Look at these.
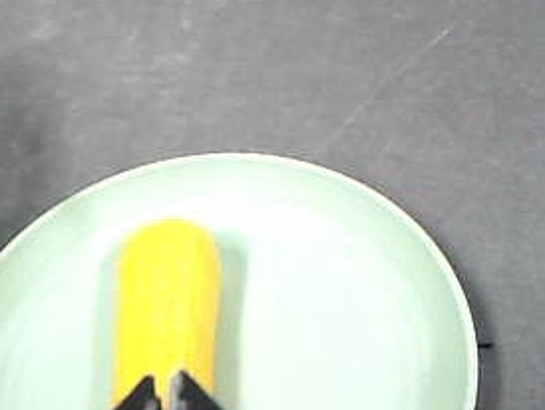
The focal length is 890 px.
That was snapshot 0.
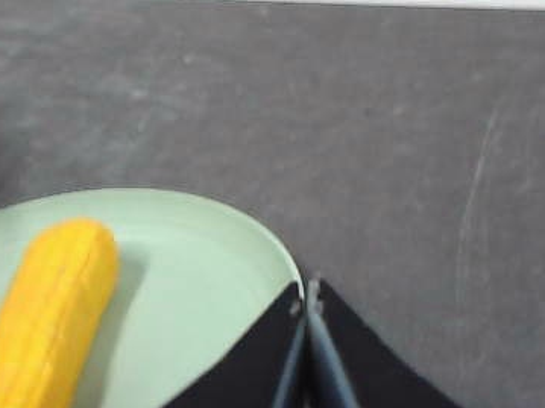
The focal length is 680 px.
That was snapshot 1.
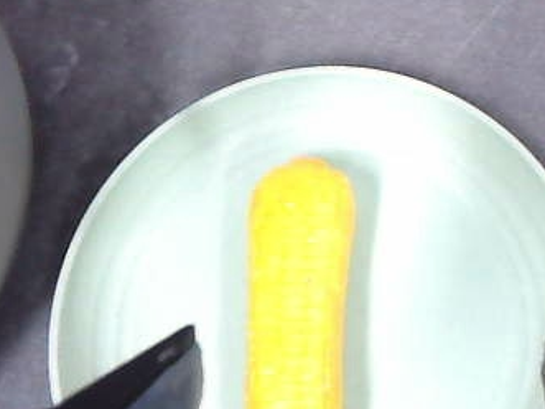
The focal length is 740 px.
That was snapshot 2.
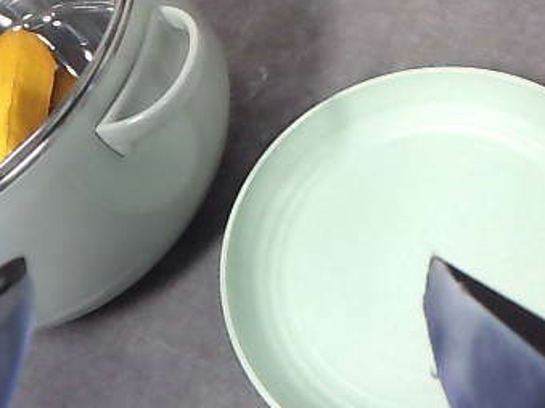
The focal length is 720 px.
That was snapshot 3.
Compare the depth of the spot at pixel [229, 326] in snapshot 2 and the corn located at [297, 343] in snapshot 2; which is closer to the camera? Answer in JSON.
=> {"value": "corn located at [297, 343] in snapshot 2"}
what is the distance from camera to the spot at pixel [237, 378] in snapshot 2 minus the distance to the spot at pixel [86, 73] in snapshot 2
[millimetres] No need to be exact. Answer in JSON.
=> {"value_mm": -47}
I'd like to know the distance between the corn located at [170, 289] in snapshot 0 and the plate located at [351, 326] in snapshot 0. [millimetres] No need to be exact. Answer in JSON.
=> {"value_mm": 73}
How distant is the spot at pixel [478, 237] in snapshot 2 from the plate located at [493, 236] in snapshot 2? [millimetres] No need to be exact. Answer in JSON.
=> {"value_mm": 6}
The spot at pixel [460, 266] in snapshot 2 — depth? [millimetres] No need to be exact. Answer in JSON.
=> {"value_mm": 289}
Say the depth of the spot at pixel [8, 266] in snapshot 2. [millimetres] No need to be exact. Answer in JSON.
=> {"value_mm": 295}
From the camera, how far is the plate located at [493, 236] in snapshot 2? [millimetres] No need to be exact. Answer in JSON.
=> {"value_mm": 287}
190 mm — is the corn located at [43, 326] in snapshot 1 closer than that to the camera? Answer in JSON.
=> {"value": false}
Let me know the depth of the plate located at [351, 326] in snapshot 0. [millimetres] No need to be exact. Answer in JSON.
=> {"value_mm": 353}
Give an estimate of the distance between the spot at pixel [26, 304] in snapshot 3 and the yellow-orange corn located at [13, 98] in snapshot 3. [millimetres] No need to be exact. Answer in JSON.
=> {"value_mm": 329}
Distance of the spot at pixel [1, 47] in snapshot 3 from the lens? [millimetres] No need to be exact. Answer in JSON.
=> {"value_mm": 426}
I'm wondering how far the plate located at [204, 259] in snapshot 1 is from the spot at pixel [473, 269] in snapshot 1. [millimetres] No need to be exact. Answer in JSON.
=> {"value_mm": 142}
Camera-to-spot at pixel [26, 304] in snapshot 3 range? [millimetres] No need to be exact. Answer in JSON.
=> {"value_mm": 107}
